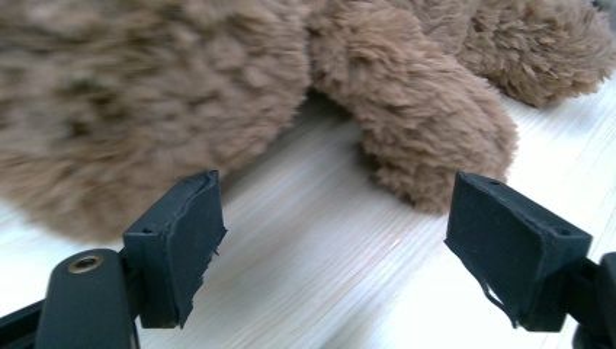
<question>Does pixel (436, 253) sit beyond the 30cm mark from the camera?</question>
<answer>no</answer>
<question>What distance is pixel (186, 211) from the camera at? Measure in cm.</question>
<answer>7.5cm or so.</answer>
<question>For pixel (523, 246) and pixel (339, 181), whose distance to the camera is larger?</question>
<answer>Pixel (339, 181) is further.</answer>
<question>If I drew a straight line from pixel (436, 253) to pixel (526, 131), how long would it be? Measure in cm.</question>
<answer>I'd say 11.2cm.</answer>
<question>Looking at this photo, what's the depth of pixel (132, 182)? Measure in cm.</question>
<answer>Roughly 11.3cm.</answer>
